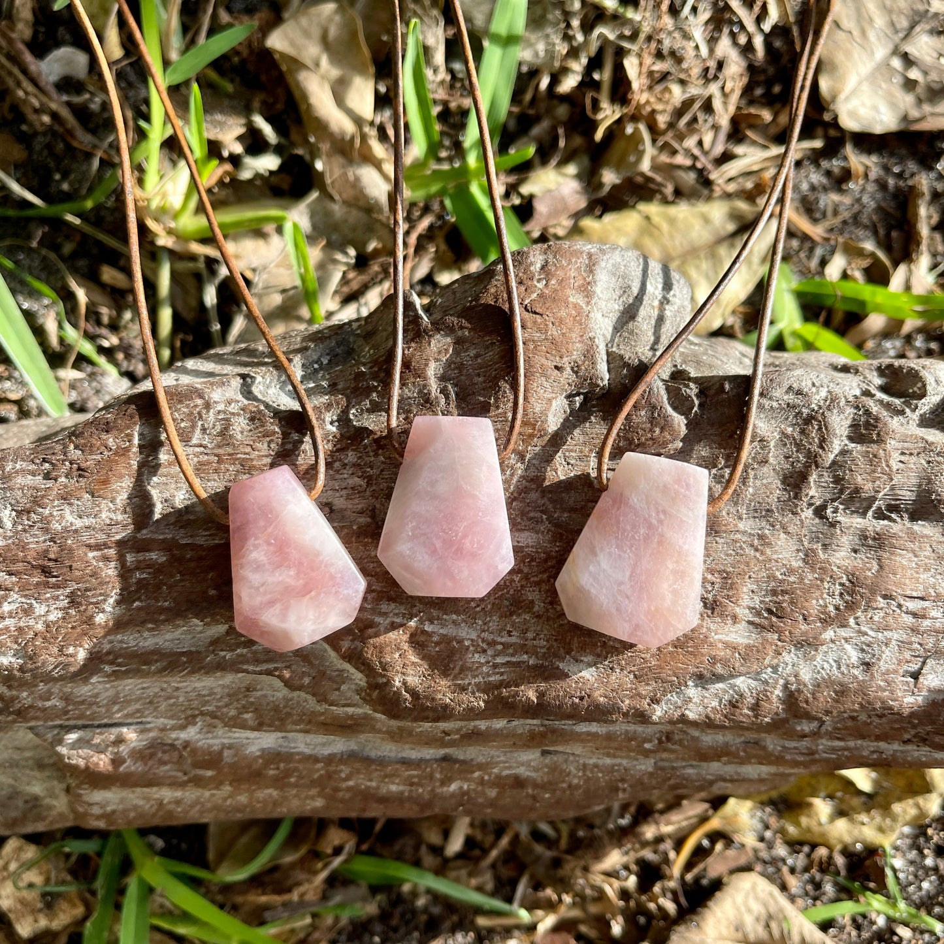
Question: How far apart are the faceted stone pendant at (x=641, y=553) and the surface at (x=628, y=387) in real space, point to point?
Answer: 2.8cm

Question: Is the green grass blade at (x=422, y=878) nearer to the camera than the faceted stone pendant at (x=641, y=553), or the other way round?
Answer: the faceted stone pendant

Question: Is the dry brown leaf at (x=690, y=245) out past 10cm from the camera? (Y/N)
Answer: Y

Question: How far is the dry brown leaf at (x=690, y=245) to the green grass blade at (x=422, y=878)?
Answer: 14.0cm

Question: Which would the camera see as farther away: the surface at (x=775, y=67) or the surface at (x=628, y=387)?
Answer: the surface at (x=775, y=67)

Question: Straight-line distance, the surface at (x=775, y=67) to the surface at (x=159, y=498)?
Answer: 16.3cm

